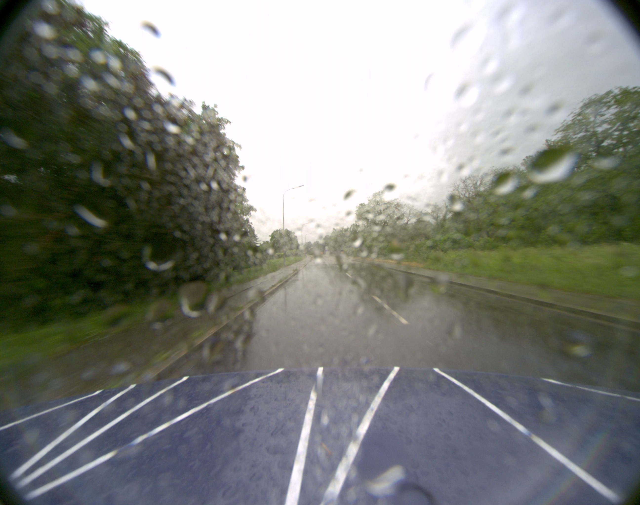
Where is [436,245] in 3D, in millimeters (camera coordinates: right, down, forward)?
(10687, -837, 20836)

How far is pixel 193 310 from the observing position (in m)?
6.37

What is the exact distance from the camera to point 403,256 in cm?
2639

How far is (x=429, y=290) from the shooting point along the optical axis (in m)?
21.4

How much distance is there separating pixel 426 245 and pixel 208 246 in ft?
71.1

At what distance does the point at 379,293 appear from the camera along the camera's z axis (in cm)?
893

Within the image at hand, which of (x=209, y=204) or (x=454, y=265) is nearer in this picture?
(x=209, y=204)

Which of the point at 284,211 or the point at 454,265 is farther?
the point at 284,211

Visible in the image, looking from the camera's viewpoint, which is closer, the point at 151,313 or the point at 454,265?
the point at 151,313

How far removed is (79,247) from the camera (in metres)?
4.41

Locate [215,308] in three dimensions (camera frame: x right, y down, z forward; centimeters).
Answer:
(-310, 156, 661)

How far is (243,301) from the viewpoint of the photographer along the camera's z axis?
7.36 metres

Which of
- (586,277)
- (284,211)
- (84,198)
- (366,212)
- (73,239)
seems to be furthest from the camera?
(366,212)

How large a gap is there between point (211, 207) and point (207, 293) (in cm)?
389

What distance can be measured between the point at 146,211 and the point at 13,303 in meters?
2.55

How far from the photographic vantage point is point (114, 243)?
5302mm

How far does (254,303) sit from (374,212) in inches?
2673

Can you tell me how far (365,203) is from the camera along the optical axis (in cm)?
7393

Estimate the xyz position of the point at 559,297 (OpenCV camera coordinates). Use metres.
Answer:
(7.47, 1.32, 7.05)

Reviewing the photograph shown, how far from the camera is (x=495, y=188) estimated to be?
4612cm

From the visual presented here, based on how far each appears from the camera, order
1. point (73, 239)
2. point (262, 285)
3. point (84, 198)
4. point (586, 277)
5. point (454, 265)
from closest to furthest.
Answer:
point (73, 239), point (84, 198), point (586, 277), point (262, 285), point (454, 265)

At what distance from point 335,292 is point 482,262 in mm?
8264

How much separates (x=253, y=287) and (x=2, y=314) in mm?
7047
